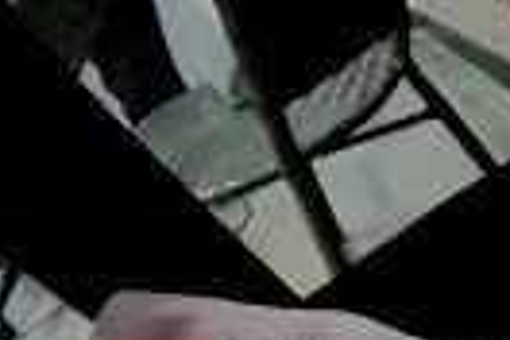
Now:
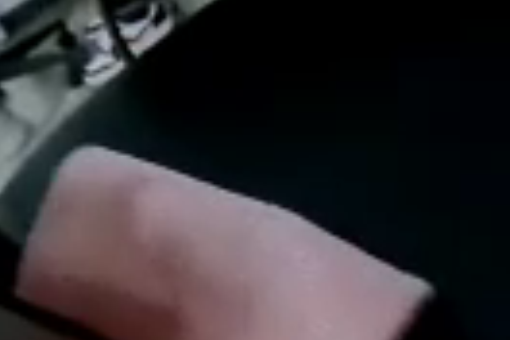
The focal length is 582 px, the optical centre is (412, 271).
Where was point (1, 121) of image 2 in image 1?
hidden
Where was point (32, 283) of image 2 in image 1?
moved
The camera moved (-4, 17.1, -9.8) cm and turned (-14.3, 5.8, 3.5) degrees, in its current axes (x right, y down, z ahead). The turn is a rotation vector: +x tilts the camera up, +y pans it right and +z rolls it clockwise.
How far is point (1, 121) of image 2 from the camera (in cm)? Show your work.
Match in image 1: hidden, so can't triangulate
Estimated depth ≈ 165.2 cm
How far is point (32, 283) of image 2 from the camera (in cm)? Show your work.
Match in image 1: it moved, so can't triangulate
Estimated depth ≈ 13.7 cm
